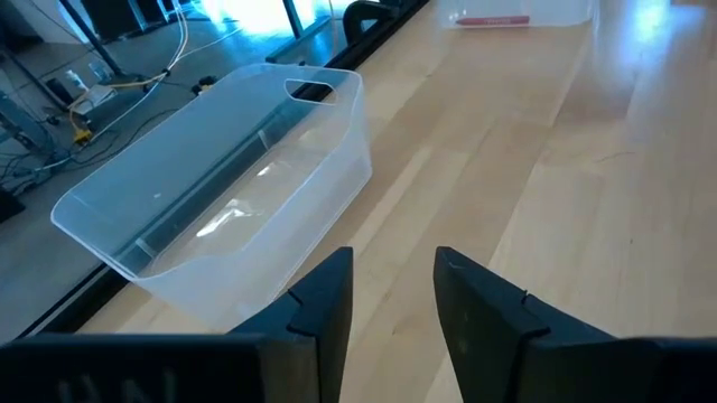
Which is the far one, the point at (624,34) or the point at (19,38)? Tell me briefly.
The point at (19,38) lies farther out.
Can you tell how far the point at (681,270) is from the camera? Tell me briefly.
The point at (681,270) sits about 7.9 inches away.
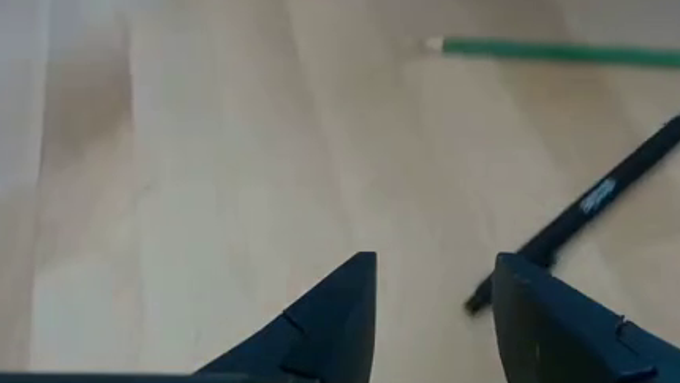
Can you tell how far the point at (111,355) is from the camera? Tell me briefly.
The point at (111,355) sits about 8.6 inches away.
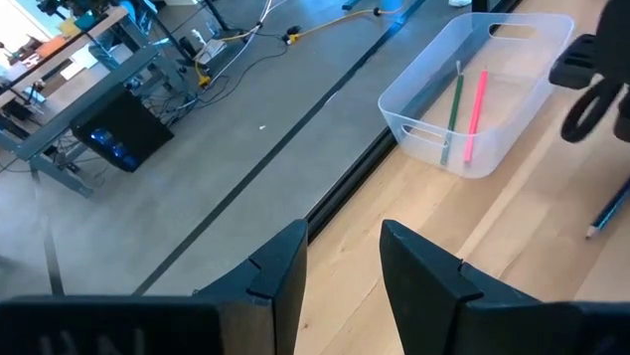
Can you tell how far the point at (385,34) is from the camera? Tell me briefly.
The point at (385,34) sits about 93.3 inches away.
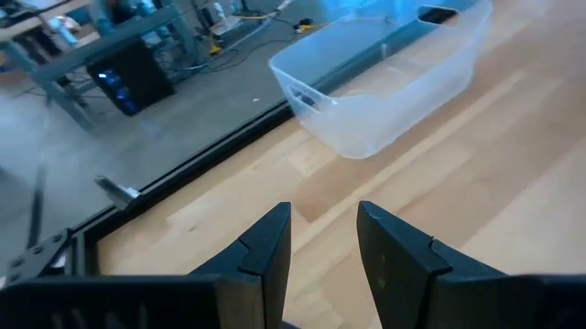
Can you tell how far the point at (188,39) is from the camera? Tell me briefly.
The point at (188,39) sits about 115.5 inches away.
